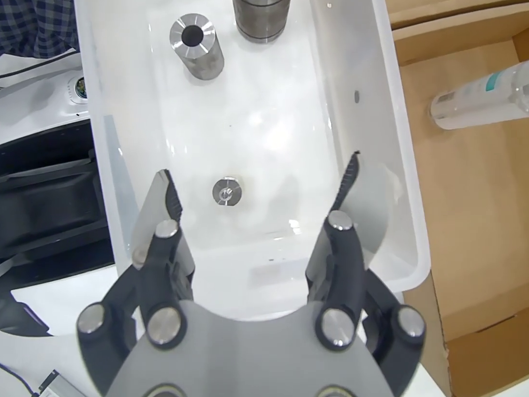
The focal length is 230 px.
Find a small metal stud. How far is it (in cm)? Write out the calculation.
Location: (227, 192)
Edges: (212, 191), (242, 191)
Apparent size = 242 - 212 = 30 px
Real size ~ 2.5 cm
Distance = focal length * real size / apparent size = 230 * 2.5 / 30 = 19.2 cm
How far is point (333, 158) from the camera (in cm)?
23.5
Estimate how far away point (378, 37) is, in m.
0.14
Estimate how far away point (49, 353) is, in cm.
69.7
